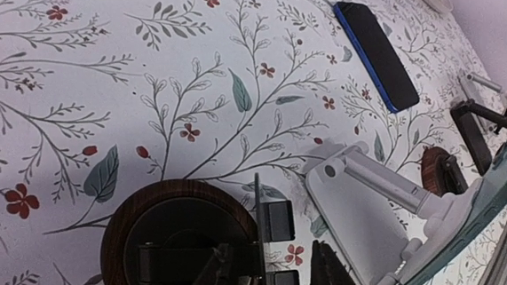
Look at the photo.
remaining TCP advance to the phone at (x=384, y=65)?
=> approx. 252 millimeters
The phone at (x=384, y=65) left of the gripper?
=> nope
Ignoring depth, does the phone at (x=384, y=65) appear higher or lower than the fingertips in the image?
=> higher
